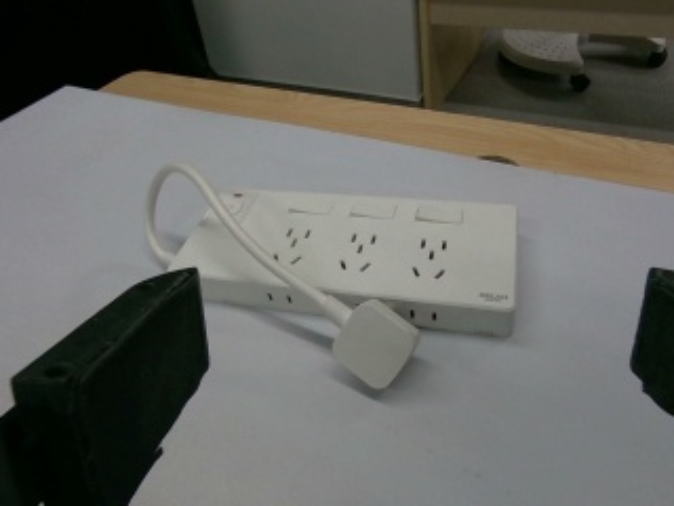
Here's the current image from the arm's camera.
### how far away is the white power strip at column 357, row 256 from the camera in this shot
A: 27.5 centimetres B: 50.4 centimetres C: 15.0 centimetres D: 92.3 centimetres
A

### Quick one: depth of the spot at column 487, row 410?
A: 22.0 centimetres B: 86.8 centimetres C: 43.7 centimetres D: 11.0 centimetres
A

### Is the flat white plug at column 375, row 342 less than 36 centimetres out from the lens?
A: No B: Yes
B

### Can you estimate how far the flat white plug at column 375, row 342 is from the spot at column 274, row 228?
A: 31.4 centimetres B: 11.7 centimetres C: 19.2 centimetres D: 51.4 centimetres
B

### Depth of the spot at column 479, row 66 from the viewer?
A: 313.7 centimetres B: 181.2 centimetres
B

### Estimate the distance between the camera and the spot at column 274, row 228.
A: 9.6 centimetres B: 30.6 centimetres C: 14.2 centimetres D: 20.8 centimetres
B

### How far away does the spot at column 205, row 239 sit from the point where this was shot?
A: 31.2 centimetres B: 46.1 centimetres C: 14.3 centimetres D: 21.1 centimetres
A

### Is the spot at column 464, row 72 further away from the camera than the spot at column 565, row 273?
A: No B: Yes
B

